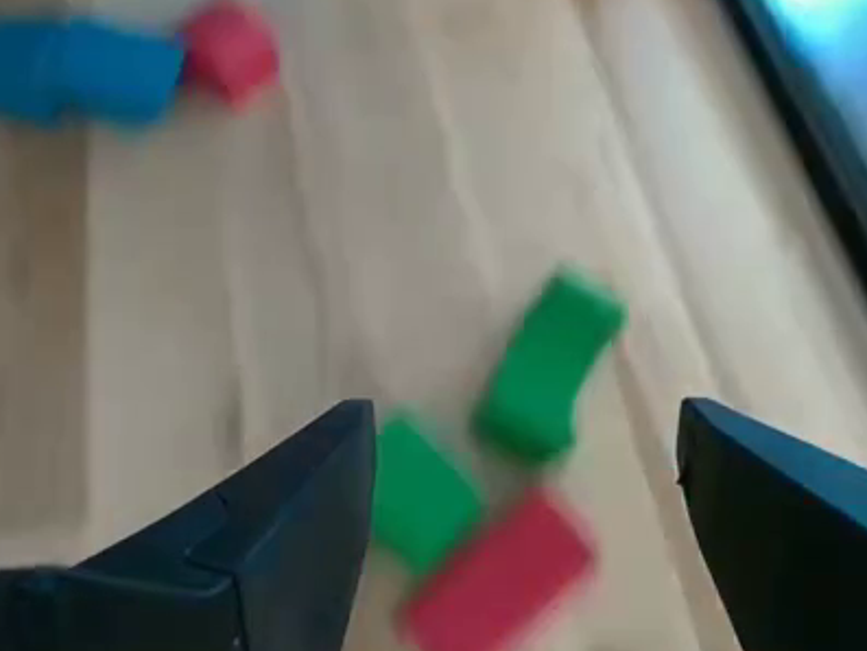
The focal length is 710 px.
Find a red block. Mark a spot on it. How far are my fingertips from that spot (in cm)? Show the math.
Where the fingertips would meet: at (536, 428), depth ≈ 10.9 cm
Red block: at (499, 564), depth ≈ 20.6 cm
Ahead = object depth - fingertip depth = 20.6 - 10.9 = 9.7 cm
Right of the fingertips ≈ -0.2 cm
Down from the fingertips ≈ 5.6 cm
Total distance = √(ahead² + right² + down²) = √(9.7² + (-0.2)² + 5.6²) = 11.2 cm
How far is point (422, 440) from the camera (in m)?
0.212
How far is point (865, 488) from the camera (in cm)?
7.4
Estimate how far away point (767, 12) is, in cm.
38.9
